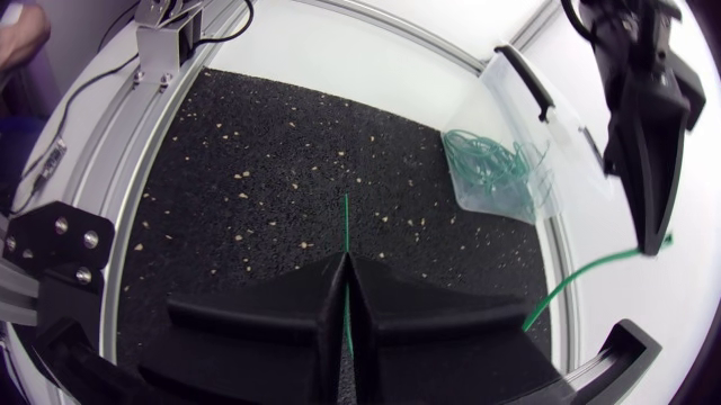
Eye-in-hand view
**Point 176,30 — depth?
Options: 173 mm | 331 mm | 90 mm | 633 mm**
173 mm

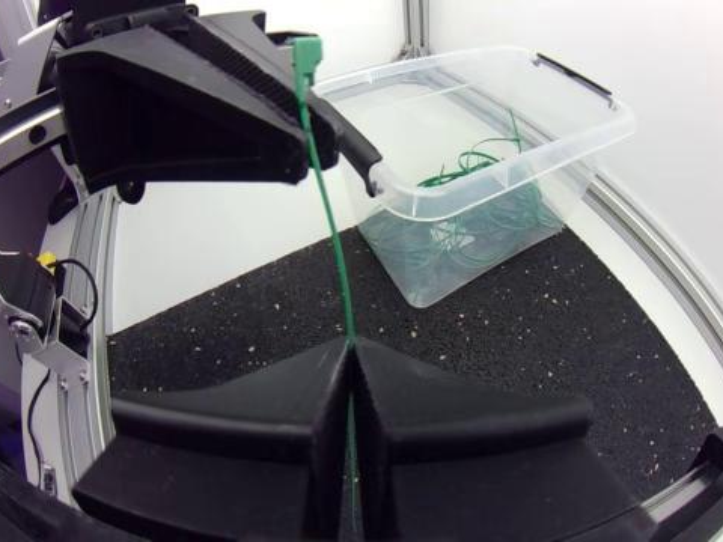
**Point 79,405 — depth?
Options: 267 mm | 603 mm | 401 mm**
267 mm

